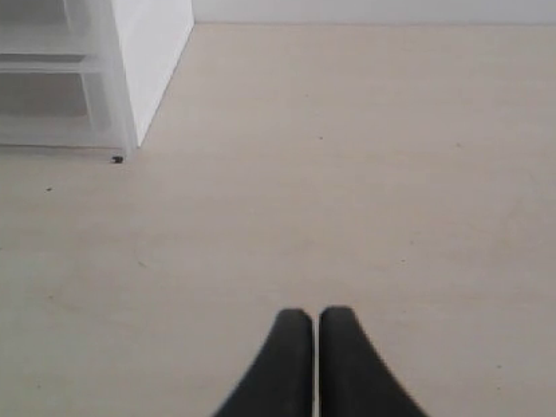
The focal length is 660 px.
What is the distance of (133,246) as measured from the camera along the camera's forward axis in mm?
407

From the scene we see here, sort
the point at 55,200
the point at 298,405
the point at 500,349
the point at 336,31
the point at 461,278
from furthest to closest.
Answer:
the point at 336,31
the point at 55,200
the point at 461,278
the point at 500,349
the point at 298,405

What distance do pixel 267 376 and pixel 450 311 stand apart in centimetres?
27.9

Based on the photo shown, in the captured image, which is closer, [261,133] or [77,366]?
[77,366]

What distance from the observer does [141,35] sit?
48.8 cm

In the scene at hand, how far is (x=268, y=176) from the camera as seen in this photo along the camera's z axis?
0.460m

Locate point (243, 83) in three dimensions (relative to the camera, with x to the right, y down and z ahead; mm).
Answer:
(-30, -108, 572)

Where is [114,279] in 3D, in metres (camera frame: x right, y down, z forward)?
(-0.092, 0.040, 0.385)

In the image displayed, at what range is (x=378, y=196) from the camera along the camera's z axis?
0.437 m

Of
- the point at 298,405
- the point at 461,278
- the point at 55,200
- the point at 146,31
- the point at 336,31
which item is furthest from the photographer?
the point at 336,31

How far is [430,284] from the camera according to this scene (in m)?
0.369

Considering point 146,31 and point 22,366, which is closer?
point 22,366

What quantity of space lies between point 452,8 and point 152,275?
427 mm

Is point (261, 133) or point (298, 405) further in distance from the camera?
point (261, 133)

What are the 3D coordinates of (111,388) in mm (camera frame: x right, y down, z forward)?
(-78, 85, 326)

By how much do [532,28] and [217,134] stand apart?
355 millimetres

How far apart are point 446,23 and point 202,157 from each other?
0.321 meters

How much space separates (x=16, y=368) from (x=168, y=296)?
0.080m

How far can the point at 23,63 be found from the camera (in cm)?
44.3

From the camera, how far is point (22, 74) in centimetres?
45.5

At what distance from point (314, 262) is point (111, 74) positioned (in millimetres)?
189

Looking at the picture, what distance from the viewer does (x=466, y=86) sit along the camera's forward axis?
0.555 metres

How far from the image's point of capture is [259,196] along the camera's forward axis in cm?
44.2
